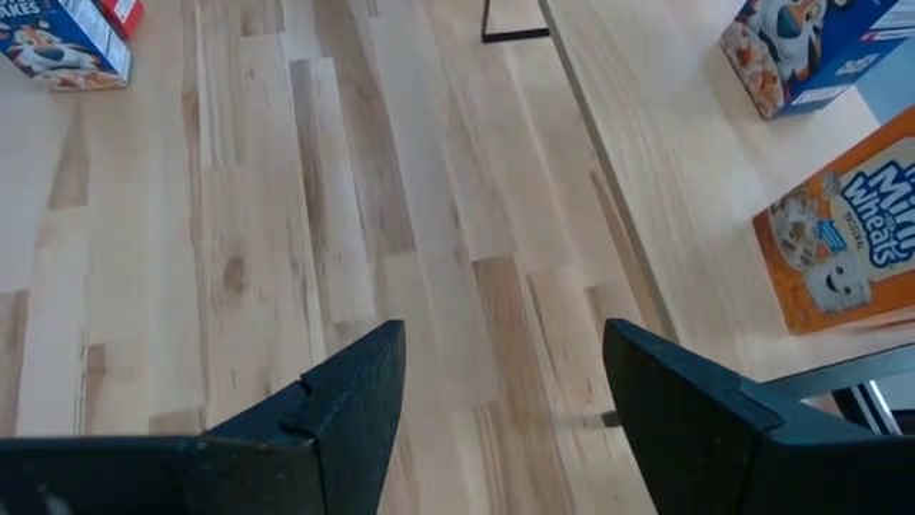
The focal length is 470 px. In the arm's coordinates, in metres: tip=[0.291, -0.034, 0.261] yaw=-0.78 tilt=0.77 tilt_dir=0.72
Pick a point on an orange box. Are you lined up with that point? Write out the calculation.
Orange box: at (837, 228)
Spot straight below the gripper: (457, 422)
Offset right in the picture ~ 0.170 m
Offset up in the picture ~ 0.073 m
Picture right, in the arm's axes = (cos(yaw), sin(yaw)) = (cos(-0.78), sin(-0.78)) = (0.711, -0.703)
Picture up, in the arm's axes = (-sin(yaw), cos(yaw)) = (0.703, 0.711)
Move = offset right * picture right + offset up * picture up = 0.170 * (0.711, -0.703) + 0.073 * (0.703, 0.711) = (0.172, -0.068) m
New position = tip + move = (0.291, -0.034) + (0.172, -0.068) = (0.463, -0.102) m
Distance to move = sqrt(0.172**2 + (-0.068)**2) = 0.185 m
Lined up (within 0.02 m)? 0.185 >= 0.02, so no
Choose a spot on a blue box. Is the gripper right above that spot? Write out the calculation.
Blue box: at (802, 45)
Spot straight below the gripper: (457, 422)
Offset right in the picture ~ 0.191 m
Offset up in the picture ~ 0.193 m
Picture right, in the arm's axes = (cos(yaw), sin(yaw)) = (cos(-0.78), sin(-0.78)) = (0.711, -0.703)
Picture up, in the arm's axes = (-sin(yaw), cos(yaw)) = (0.703, 0.711)
Move = offset right * picture right + offset up * picture up = 0.191 * (0.711, -0.703) + 0.193 * (0.703, 0.711) = (0.271, 0.003) m
New position = tip + move = (0.291, -0.034) + (0.271, 0.003) = (0.562, -0.031) m
Distance to move = sqrt(0.271**2 + 0.003**2) = 0.271 m
Lined up (within 0.02 m)? 0.271 >= 0.02, so no
